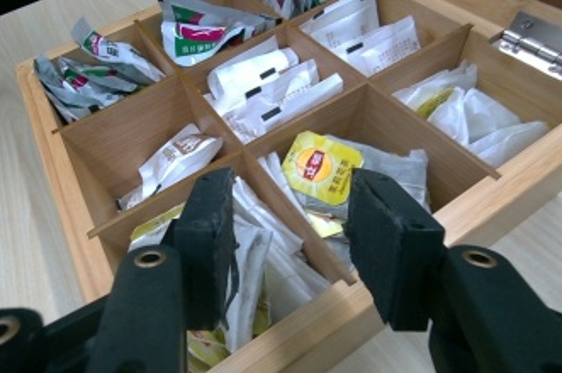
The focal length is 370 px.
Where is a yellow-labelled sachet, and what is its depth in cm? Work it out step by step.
Position in the image: (321, 160)
Edges: (309, 193), (331, 142)
Span in pixels = √((331 − 309)² + (193 − 142)²) = 56 px
True span ≈ 2.6 cm
Distance = focal length × true span / span in pixels = 370 × 2.6 / 56 = 17.2 cm
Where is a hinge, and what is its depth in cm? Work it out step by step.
Position in the image: (550, 48)
Edges: (537, 66), (557, 25)
Span in pixels = √((557 − 537)² + (66 − 25)²) = 46 px
True span ≈ 2.1 cm
Distance = focal length × true span / span in pixels = 370 × 2.1 / 46 = 16.9 cm
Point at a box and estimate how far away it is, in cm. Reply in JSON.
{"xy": [95, 150], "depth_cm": 20.1}
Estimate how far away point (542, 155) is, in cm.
13.9
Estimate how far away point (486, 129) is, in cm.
16.7
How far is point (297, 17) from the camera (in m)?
0.215
